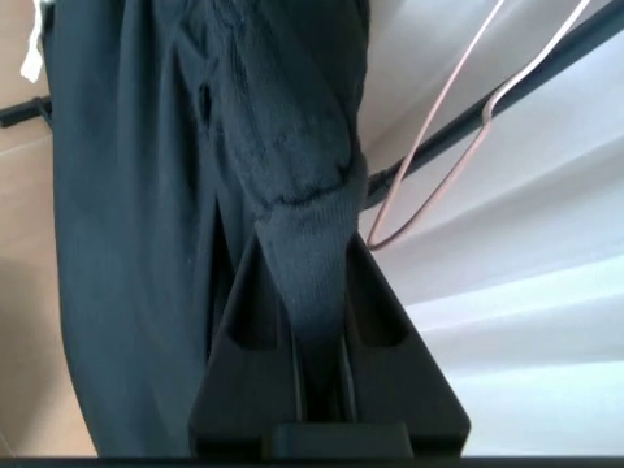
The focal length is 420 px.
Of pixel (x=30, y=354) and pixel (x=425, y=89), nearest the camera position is pixel (x=425, y=89).
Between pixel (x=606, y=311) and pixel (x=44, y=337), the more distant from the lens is pixel (x=44, y=337).
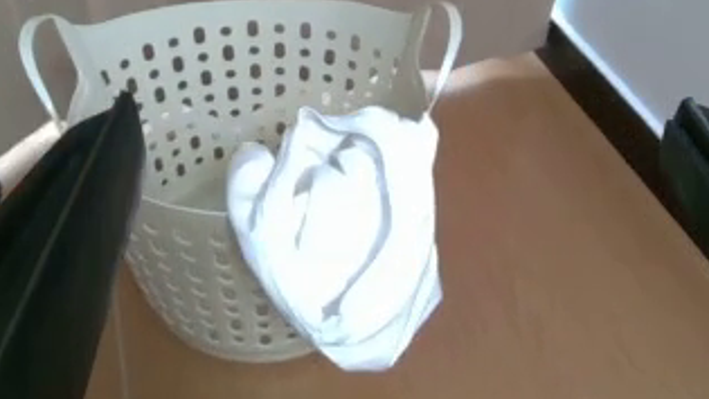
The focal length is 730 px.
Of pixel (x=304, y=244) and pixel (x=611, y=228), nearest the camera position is pixel (x=304, y=244).
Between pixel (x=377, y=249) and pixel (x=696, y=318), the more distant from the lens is pixel (x=696, y=318).
